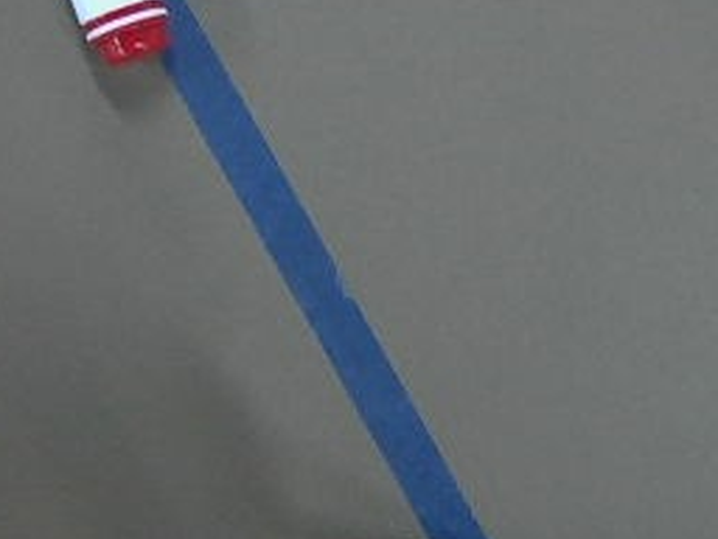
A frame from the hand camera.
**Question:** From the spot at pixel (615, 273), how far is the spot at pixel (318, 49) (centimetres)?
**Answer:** Looks like 7 cm.

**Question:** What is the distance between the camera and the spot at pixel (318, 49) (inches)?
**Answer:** The camera is 10 in from the spot at pixel (318, 49).

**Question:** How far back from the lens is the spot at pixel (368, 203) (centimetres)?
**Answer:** Close to 26 cm.

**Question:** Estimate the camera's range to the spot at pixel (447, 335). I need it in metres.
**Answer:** I'd estimate 0.26 m.

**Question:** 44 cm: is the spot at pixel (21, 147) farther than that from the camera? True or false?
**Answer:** False

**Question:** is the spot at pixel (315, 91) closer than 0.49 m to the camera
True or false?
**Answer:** True

